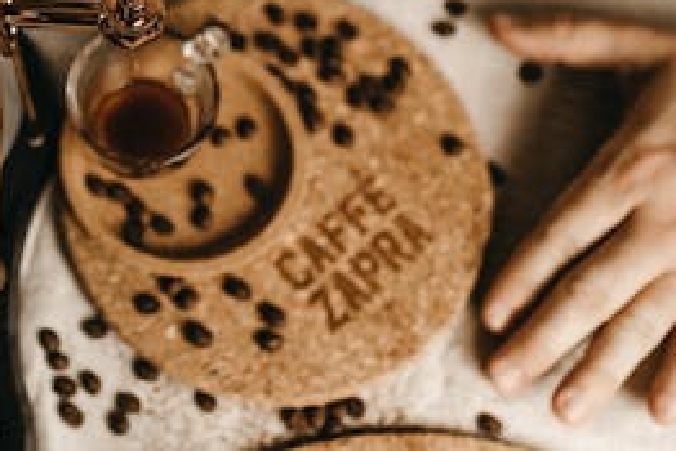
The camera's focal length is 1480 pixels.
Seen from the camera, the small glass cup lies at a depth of 62 centimeters.
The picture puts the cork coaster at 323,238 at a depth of 62 centimeters.
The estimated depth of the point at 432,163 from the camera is 63 centimeters.
